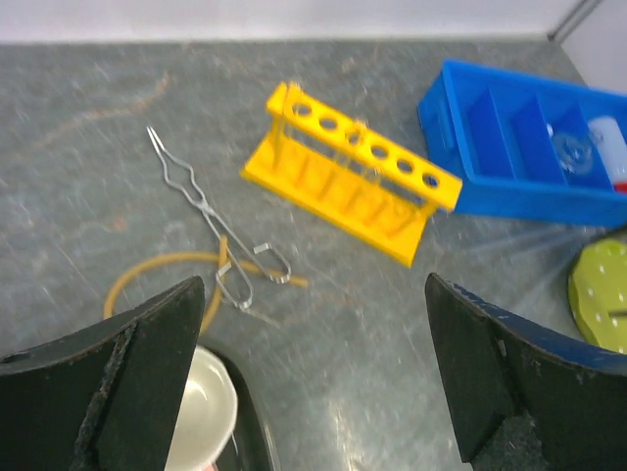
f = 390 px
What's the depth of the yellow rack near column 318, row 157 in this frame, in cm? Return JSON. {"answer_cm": 49.0}
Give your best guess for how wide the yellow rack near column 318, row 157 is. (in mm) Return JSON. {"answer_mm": 113}
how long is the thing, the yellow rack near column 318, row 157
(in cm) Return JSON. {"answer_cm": 22.0}
